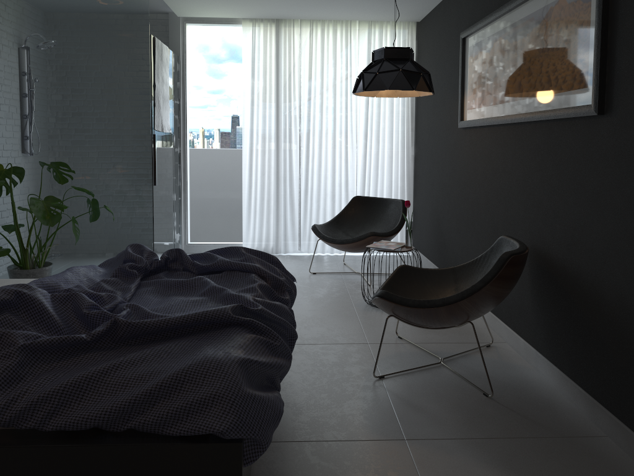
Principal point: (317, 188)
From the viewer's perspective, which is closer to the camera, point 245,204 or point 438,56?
point 438,56

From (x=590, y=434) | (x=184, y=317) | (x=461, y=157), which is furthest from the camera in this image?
(x=461, y=157)

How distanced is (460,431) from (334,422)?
0.53 metres

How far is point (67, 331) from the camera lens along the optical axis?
198cm

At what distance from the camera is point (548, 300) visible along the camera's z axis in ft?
9.26

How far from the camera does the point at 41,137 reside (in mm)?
4600

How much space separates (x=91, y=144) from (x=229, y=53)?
189 centimetres

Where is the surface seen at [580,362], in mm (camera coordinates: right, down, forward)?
(1210, 795, 2513)

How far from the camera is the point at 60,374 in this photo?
5.64 feet

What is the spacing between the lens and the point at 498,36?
138 inches

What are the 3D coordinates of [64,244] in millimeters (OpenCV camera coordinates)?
(-2159, 473, 4680)

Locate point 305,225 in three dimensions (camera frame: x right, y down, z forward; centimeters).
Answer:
(-12, 39, 588)

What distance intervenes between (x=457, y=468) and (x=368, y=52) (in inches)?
175

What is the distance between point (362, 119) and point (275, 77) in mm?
1025

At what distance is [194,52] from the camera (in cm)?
583

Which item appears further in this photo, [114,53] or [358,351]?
[114,53]

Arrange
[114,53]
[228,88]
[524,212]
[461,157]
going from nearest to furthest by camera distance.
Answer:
[524,212]
[461,157]
[114,53]
[228,88]

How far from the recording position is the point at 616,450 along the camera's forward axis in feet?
7.12

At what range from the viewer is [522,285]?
124 inches

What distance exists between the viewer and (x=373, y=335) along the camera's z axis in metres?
3.45

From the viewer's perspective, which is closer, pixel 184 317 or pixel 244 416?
pixel 244 416

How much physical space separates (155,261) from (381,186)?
3525 millimetres

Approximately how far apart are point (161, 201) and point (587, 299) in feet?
12.1
